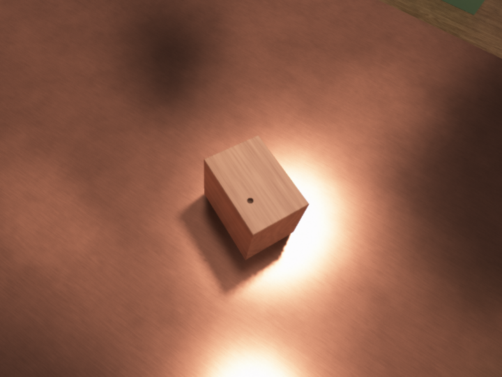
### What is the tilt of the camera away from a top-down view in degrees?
29

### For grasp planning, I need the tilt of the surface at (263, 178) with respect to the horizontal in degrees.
0

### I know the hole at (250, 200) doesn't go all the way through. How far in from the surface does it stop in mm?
5

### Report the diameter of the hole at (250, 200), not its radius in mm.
5

